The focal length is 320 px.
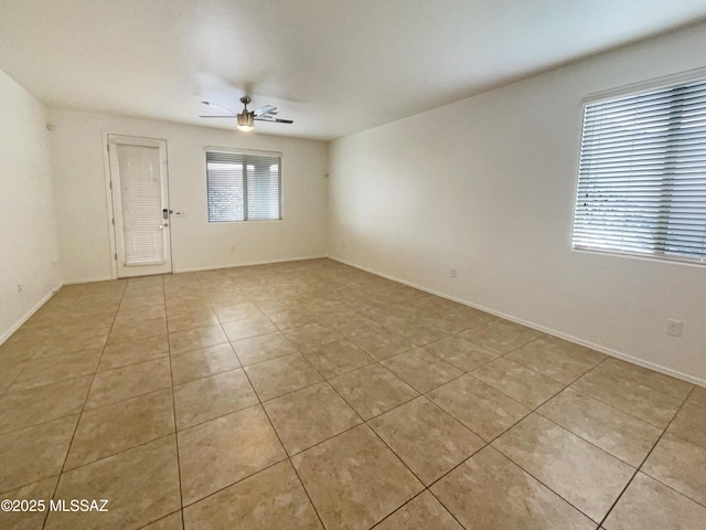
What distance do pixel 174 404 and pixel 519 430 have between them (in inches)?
86.5

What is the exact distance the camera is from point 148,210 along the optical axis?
539 centimetres

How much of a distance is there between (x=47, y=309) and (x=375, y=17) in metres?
4.68

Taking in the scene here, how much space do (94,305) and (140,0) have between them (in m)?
3.45

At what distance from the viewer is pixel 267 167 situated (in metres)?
6.48

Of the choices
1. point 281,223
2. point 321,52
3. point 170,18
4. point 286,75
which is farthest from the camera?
point 281,223

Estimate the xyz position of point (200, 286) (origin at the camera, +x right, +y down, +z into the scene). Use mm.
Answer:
(-2349, 331, 4910)

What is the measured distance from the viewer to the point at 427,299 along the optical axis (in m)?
4.40

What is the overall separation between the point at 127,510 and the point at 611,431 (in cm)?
261

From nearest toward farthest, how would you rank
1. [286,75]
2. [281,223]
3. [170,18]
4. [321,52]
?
[170,18]
[321,52]
[286,75]
[281,223]

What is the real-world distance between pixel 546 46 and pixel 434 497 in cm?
335

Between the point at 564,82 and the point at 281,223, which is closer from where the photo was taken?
the point at 564,82

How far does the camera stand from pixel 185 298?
4.32 m

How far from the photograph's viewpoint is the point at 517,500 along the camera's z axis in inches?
57.7

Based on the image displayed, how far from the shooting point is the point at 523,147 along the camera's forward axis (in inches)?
134

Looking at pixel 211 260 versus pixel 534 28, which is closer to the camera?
pixel 534 28

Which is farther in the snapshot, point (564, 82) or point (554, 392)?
point (564, 82)

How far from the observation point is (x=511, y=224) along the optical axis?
3613 mm

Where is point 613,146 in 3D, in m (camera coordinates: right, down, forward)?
(2.27, -1.03, 2.78)

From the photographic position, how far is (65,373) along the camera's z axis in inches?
96.5

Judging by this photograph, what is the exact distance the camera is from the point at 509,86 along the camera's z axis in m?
3.48

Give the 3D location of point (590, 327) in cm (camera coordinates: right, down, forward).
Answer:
(224, 59, 301)

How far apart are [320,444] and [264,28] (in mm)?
2913
